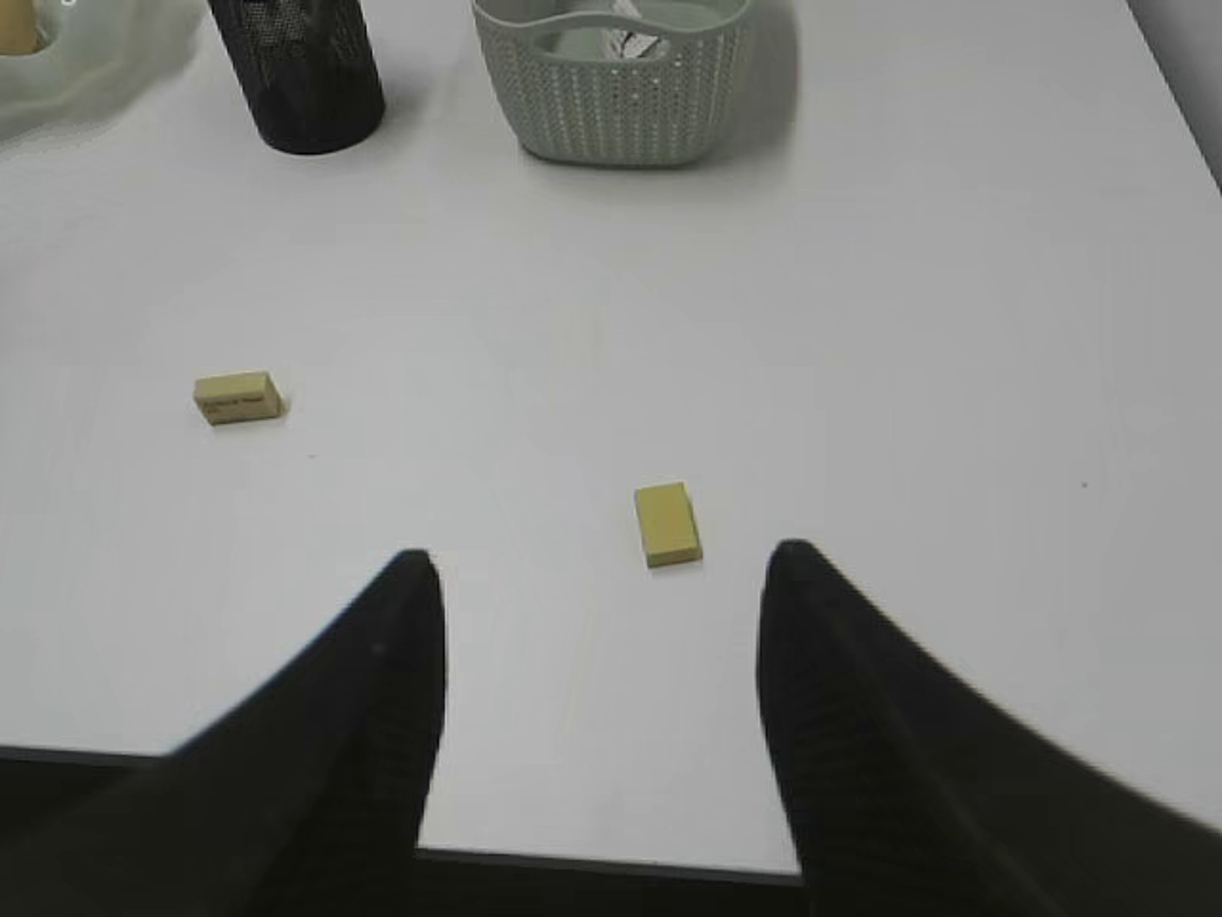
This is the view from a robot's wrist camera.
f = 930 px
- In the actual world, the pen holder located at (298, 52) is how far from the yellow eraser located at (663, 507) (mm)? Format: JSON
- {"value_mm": 328}
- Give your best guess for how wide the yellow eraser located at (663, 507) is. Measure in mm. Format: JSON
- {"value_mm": 21}
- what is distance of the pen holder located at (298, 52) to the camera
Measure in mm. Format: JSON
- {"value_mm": 508}
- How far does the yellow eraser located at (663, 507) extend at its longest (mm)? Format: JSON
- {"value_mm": 33}
